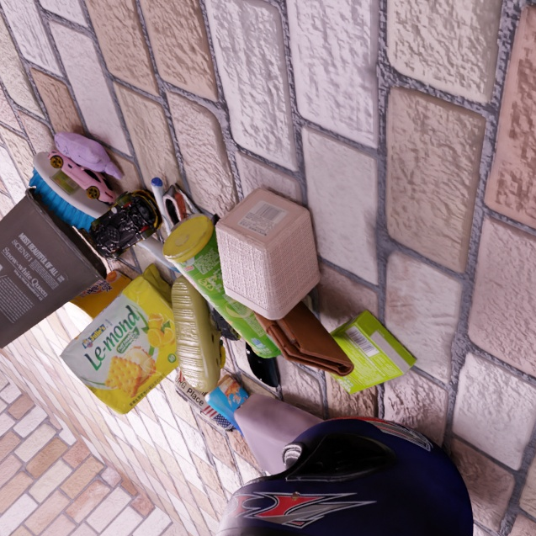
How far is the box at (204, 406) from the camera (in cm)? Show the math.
Edges: (175, 378), (231, 431)
True size ≈ 14.5 cm
Size in the image = √((231 - 175)² + (431 - 378)²) = 77 px
Focal length ≈ 770 px
Depth = focal length · true size / size in the image = 770 · 14.5 / 77 = 145.0 cm
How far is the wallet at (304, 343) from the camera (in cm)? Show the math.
Edges: (255, 313), (352, 370)
True size ≈ 13.4 cm
Size in the image = √((352 - 255)² + (370 - 313)²) = 113 px
Depth = focal length · true size / size in the image = 770 · 13.4 / 113 = 91.3 cm
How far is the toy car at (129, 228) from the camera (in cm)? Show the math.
Edges: (91, 245), (155, 201)
True size ≈ 11.4 cm
Size in the image = √((155 - 91)² + (245 - 201)²) = 78 px
Depth = focal length · true size / size in the image = 770 · 11.4 / 78 = 112.5 cm
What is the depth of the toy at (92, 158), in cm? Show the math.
Edges: (54, 141), (121, 172)
True size ≈ 10.6 cm
Size in the image = √((121 - 54)² + (172 - 141)²) = 74 px
Depth = focal length · true size / size in the image = 770 · 10.6 / 74 = 110.3 cm
